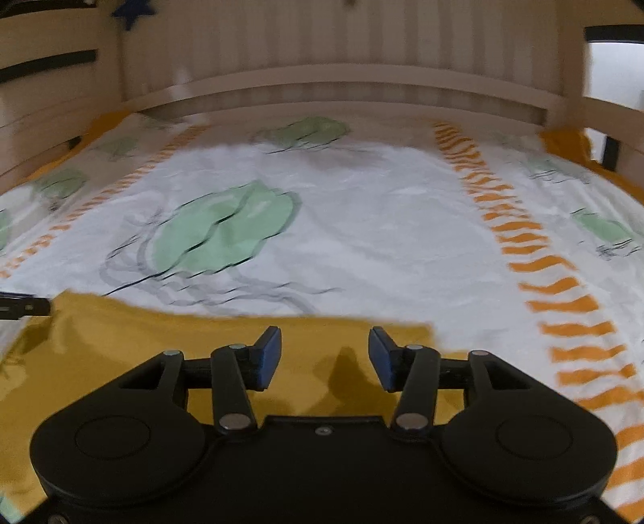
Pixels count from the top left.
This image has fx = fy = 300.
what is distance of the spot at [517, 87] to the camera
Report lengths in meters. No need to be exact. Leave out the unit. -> 0.73
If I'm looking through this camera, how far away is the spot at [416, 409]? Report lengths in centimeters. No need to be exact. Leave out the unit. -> 6
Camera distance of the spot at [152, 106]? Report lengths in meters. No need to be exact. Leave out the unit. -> 0.97
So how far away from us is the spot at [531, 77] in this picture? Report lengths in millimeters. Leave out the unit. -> 720
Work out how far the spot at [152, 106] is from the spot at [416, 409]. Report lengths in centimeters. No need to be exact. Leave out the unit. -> 137
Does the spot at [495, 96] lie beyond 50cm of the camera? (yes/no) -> Yes
